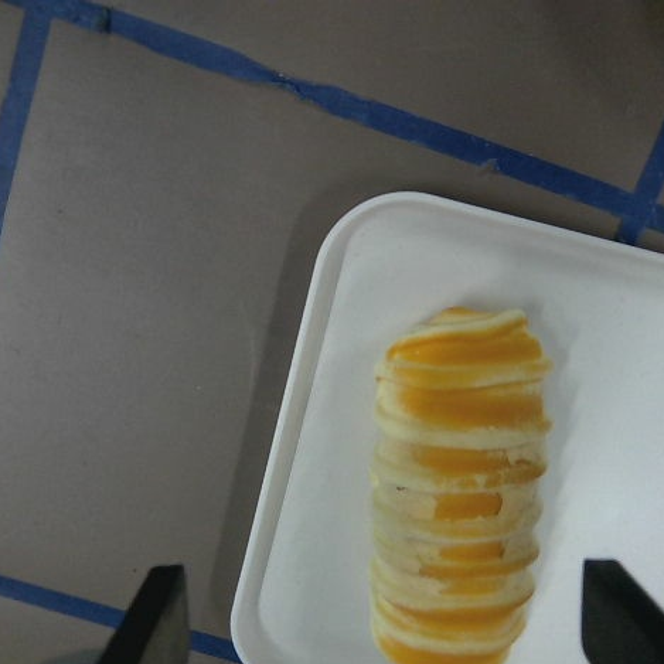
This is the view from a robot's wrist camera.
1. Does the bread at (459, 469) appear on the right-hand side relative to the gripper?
Yep.
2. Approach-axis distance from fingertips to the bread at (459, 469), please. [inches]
That'd be 2.7 inches.
